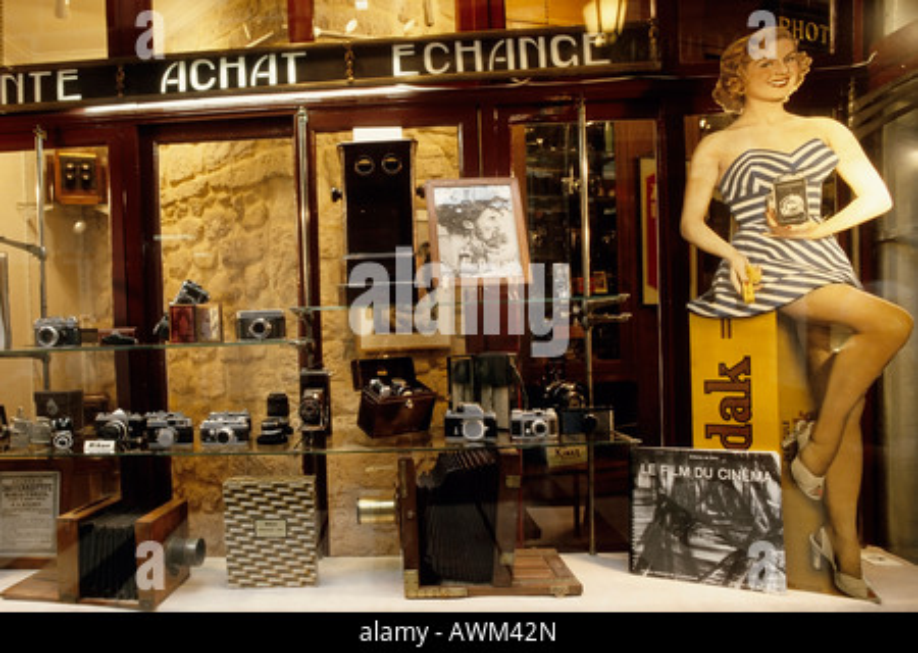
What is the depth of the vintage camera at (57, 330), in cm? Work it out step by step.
Endpoints: (34, 333), (80, 330)
True span ≈ 18.2 cm
Span in the image = √((80 − 34)² + (333 − 330)²) = 46 px
Focal length ≈ 690 px
Depth = focal length × true span / span in the image = 690 × 18.2 / 46 = 273.0 cm
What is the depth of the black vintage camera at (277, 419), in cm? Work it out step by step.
Endpoints: (284, 393), (271, 445)
True span ≈ 20.9 cm
Span in the image = √((284 − 271)² + (445 − 393)²) = 54 px
Depth = focal length × true span / span in the image = 690 × 20.9 / 54 = 267.1 cm
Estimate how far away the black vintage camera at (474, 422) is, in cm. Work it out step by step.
Endpoints: (443, 422), (497, 422)
True span ≈ 19.5 cm
Span in the image = 497 − 443 = 54 px
Depth = focal length × true span / span in the image = 690 × 19.5 / 54 = 249.2 cm
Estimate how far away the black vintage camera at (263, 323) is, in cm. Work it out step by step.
Endpoints: (235, 325), (286, 324)
True span ≈ 19.2 cm
Span in the image = √((286 − 235)² + (325 − 324)²) = 51 px
Depth = focal length × true span / span in the image = 690 × 19.2 / 51 = 259.8 cm
